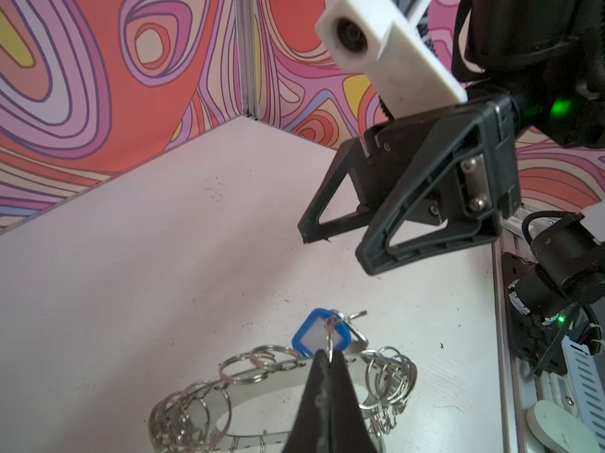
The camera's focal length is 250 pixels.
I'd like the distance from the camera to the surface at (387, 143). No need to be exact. 17 cm
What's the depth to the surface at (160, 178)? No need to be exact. 54 cm
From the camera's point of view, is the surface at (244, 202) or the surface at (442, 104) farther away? the surface at (244, 202)
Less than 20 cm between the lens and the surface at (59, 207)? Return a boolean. false
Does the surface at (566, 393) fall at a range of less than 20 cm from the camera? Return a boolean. false
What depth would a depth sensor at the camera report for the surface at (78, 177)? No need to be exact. 51 cm
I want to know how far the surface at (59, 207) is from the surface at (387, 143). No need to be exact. 55 cm
